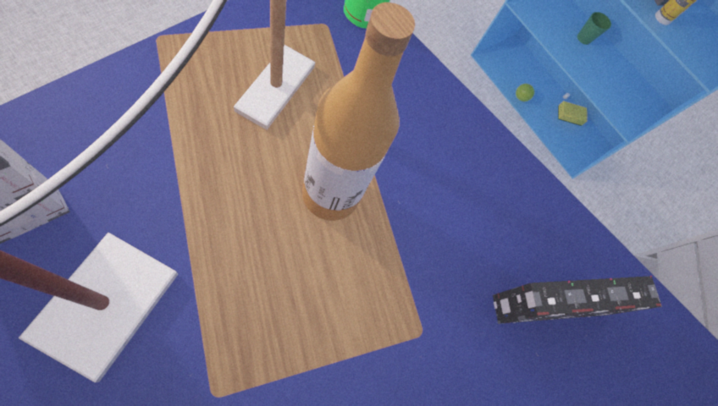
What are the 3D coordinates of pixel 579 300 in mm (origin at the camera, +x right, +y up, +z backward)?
(245, -109, -467)

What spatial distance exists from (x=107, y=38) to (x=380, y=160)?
150.3cm

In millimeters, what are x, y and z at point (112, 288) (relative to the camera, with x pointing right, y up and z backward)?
(-262, -90, -446)

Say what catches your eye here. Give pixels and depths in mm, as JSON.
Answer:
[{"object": "box", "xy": [575, 299], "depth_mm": 467}, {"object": "bottle", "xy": [357, 119], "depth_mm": 343}]

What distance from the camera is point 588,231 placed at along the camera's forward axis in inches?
23.95

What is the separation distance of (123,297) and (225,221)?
0.134 metres

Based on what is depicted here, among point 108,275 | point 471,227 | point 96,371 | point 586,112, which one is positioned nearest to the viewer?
point 96,371

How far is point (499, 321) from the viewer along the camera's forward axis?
0.526 m

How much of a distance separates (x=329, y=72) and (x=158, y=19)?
1.255 meters

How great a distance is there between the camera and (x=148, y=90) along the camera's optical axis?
1.060 ft

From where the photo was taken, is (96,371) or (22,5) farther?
(22,5)

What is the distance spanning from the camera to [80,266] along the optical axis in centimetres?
44.9

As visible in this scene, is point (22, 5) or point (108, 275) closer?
point (108, 275)

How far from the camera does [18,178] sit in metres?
0.386

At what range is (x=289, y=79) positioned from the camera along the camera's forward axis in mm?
583

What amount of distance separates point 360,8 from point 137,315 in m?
0.504

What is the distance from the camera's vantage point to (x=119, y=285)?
448 millimetres

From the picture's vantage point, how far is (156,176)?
0.513 m
